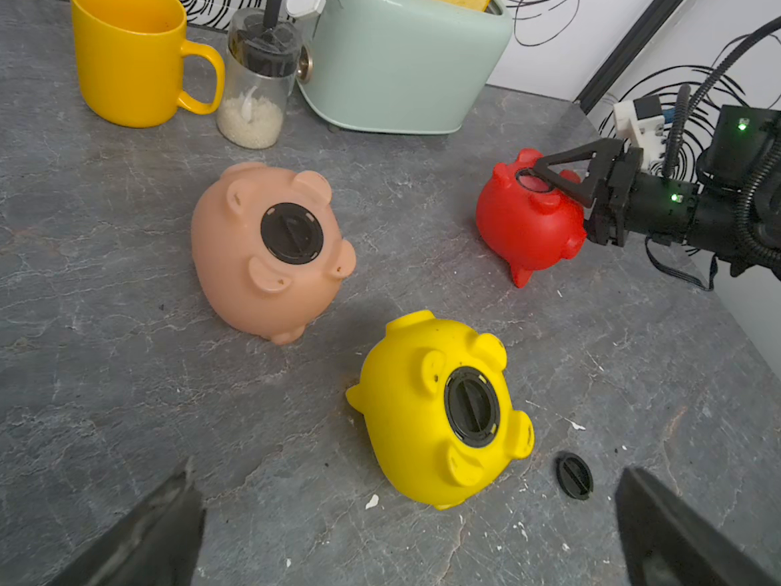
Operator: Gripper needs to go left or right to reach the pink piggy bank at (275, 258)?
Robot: left
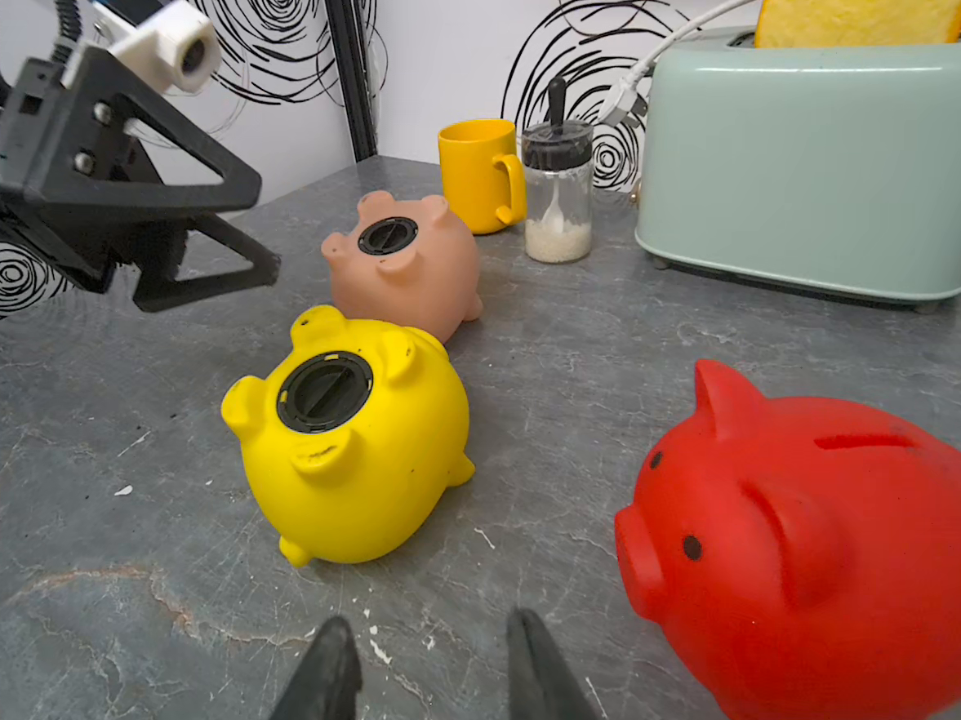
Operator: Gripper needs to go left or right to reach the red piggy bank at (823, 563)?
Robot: right
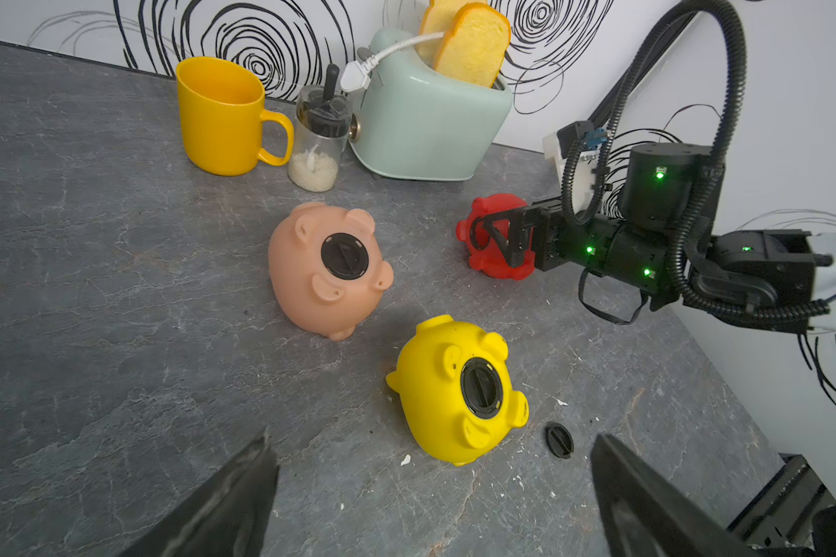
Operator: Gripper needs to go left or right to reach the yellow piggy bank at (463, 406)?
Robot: right
